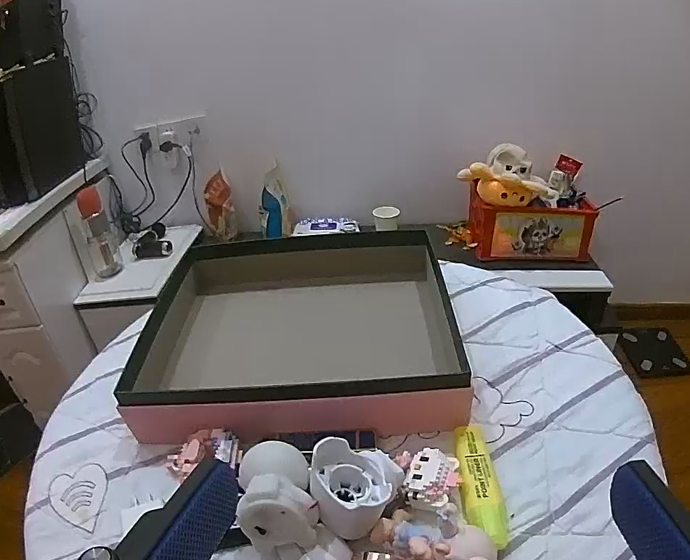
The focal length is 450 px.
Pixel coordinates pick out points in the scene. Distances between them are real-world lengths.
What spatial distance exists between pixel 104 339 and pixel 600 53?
1.671m

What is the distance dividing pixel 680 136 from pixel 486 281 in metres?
1.218

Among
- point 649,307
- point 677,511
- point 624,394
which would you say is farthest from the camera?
point 649,307

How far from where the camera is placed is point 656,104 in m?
1.093

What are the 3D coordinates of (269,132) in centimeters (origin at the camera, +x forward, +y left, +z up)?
(126.7, 23.1, 43.6)

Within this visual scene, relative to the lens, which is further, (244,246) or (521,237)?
(521,237)

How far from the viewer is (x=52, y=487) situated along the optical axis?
0.301 meters

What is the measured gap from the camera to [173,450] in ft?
1.106

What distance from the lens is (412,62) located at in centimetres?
113.8

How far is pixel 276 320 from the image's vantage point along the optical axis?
471mm

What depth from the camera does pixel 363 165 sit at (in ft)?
4.278

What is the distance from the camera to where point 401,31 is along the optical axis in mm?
1093

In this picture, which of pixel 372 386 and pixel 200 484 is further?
pixel 372 386

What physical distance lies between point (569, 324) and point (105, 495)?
1.543ft

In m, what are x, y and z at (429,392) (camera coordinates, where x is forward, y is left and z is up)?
(0.312, -0.060, -0.081)

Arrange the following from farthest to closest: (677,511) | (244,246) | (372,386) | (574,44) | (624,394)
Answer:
(574,44)
(244,246)
(624,394)
(372,386)
(677,511)

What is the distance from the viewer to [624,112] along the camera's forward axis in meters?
1.125

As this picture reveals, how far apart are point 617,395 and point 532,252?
86.2 centimetres

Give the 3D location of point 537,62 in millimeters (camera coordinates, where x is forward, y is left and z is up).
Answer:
(1096, -517, 646)

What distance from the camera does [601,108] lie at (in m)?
1.136

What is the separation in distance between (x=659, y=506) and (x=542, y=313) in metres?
0.405

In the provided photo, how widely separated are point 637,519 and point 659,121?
4.962 ft

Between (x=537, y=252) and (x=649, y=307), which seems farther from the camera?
(x=649, y=307)
